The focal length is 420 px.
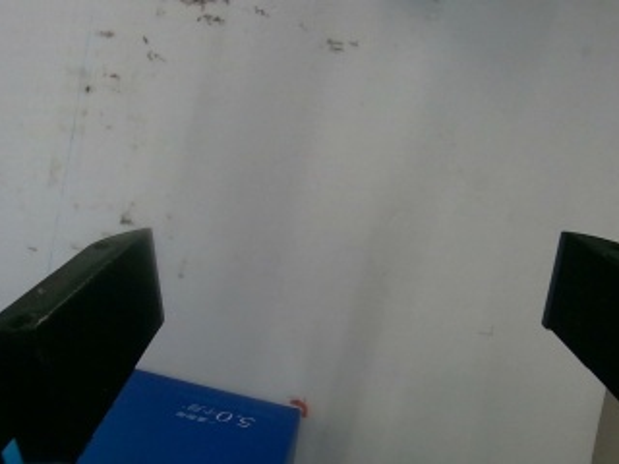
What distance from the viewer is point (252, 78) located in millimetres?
220

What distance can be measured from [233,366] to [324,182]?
10.7 cm

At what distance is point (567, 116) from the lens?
0.21 m

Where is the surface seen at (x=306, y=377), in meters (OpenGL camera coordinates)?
(-0.001, -0.076, -0.217)

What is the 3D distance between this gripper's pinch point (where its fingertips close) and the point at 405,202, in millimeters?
109

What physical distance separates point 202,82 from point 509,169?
6.49 inches

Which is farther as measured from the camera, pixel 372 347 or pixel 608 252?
pixel 372 347

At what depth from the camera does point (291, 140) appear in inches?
8.59

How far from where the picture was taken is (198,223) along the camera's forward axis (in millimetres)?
223

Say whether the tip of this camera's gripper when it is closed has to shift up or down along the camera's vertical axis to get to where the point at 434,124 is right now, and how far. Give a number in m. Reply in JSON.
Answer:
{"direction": "up", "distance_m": 0.062}

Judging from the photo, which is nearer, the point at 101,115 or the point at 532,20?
the point at 532,20

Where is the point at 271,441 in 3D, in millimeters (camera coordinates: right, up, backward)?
(-16, -90, -180)

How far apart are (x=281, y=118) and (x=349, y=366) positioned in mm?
133

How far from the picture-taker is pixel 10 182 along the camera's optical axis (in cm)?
23.4

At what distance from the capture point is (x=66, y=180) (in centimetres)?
23.0

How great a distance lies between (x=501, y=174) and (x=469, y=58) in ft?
0.20

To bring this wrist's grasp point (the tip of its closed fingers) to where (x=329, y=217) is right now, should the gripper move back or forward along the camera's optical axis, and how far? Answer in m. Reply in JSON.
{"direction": "forward", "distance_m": 0.103}

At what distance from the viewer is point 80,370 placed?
0.226 ft

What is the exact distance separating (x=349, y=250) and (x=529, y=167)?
0.323 ft

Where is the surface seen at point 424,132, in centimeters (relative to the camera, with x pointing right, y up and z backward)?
(5.8, 5.0, -21.2)

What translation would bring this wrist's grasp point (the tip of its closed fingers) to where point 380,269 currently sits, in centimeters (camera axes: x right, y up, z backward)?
(2.6, -1.2, -10.0)

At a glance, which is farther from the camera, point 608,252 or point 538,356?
point 538,356

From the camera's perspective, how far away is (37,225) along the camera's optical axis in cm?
23.2

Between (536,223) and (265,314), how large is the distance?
0.14 metres

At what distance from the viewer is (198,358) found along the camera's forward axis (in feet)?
0.73
